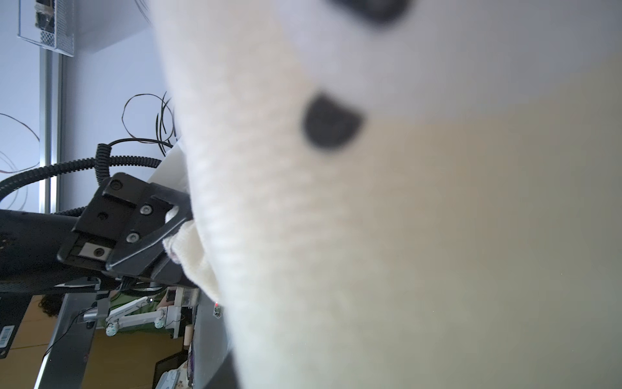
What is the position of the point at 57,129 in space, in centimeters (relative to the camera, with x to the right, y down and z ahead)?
(-55.9, -13.5, 48.8)

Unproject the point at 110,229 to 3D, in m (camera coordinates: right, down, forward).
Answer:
(-0.147, 0.025, 0.163)

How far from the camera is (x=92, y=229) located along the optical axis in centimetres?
15.7

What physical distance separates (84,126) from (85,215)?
550 mm

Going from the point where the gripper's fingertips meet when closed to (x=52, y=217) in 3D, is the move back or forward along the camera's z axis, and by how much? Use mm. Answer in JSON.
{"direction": "forward", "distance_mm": 95}

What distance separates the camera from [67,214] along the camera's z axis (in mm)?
211

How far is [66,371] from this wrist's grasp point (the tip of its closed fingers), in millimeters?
1041

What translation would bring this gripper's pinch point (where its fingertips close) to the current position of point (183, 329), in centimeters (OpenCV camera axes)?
(-60.1, 56.9, 97.3)

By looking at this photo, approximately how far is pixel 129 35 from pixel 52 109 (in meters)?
0.23

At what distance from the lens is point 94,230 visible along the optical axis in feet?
0.52

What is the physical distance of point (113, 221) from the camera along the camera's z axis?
0.17 meters

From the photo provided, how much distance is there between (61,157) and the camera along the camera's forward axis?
0.52m

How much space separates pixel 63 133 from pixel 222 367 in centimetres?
72.5

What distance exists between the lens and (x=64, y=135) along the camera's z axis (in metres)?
0.51

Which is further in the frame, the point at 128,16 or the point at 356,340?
the point at 128,16

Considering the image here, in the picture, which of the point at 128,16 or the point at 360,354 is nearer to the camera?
the point at 360,354

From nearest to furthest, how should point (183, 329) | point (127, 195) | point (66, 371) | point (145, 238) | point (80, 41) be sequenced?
point (145, 238) → point (127, 195) → point (80, 41) → point (66, 371) → point (183, 329)

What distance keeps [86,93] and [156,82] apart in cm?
14.8

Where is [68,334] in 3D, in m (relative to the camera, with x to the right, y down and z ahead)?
(-0.742, 0.410, 0.679)

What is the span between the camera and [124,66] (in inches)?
20.85

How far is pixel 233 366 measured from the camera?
0.06 meters

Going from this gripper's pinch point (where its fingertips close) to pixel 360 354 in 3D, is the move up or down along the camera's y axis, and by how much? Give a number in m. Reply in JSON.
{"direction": "up", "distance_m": 0.020}

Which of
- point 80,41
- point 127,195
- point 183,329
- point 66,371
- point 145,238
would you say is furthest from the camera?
point 183,329

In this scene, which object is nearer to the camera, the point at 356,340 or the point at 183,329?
the point at 356,340

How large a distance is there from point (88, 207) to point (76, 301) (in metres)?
0.86

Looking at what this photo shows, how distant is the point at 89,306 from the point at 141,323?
39.6cm

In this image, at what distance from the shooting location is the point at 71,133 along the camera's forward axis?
0.52m
